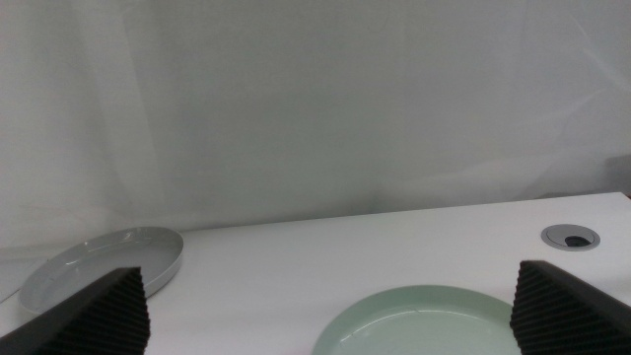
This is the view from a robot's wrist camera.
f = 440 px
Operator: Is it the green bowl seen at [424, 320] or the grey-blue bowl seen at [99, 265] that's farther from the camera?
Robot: the grey-blue bowl
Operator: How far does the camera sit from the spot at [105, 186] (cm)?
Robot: approx. 63.1 centimetres
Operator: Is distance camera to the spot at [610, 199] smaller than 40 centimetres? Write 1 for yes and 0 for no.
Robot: 0
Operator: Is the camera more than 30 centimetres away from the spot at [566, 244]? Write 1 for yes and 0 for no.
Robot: 1
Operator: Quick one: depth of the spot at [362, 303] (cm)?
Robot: approx. 41.1 centimetres
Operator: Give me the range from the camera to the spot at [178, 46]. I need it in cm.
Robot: approx. 55.6 centimetres
